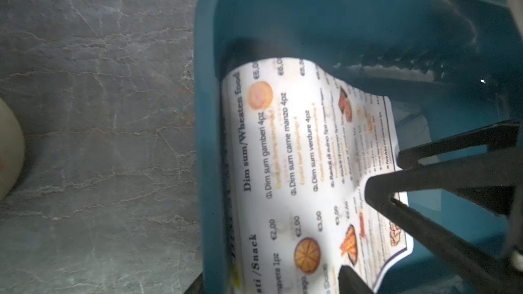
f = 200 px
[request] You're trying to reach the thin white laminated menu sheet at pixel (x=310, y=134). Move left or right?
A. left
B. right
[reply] B
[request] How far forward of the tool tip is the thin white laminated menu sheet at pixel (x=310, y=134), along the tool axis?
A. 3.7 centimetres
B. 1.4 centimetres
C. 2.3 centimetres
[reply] A
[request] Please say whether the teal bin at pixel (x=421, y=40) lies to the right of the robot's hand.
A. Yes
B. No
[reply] A
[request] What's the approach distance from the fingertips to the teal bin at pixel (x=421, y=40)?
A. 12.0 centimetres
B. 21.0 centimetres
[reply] A
